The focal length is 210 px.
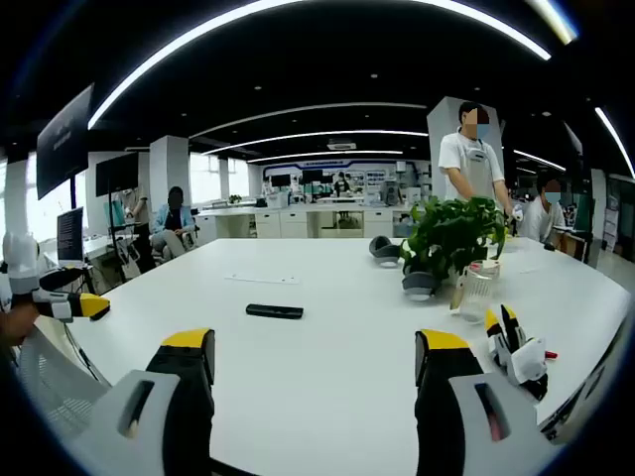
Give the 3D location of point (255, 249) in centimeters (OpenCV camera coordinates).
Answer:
(-31.8, 5.3, 107.7)

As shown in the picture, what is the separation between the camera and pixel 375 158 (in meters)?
5.202

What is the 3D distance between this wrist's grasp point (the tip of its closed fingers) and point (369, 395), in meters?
0.230

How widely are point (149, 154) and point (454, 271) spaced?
5.598 metres

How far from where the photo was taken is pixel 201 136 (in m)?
4.009

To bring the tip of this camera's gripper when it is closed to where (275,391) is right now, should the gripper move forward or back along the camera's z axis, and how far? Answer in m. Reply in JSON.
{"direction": "forward", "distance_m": 0.137}

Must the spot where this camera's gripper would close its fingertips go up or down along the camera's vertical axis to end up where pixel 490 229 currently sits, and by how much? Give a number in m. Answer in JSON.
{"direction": "up", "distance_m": 0.084}

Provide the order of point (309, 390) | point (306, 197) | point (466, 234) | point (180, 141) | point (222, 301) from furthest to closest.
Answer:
point (306, 197) → point (180, 141) → point (222, 301) → point (466, 234) → point (309, 390)

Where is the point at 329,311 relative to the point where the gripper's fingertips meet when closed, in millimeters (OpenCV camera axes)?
(24, 124, 370)

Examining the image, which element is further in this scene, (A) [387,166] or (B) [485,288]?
(A) [387,166]

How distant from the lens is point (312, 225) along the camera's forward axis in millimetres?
2995

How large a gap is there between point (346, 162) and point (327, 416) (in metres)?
5.659

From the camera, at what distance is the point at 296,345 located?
1.242ft

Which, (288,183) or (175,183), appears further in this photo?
(288,183)

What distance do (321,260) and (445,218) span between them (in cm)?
51.8

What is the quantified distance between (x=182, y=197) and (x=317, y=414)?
2.586 m

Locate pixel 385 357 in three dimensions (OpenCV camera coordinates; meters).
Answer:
(0.128, 0.216, 0.325)

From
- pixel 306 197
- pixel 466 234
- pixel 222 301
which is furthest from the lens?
pixel 306 197

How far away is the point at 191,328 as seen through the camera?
412 mm

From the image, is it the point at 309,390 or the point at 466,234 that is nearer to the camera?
the point at 309,390

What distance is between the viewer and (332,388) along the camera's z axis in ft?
0.886

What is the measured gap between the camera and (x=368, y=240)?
114.1 centimetres

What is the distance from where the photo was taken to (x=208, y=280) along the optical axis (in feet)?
2.294

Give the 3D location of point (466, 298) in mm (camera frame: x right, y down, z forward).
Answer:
(346, 137, 375)

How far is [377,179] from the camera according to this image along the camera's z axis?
5.209m

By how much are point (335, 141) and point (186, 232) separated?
4.447 metres

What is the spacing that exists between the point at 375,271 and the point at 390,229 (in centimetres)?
196.7
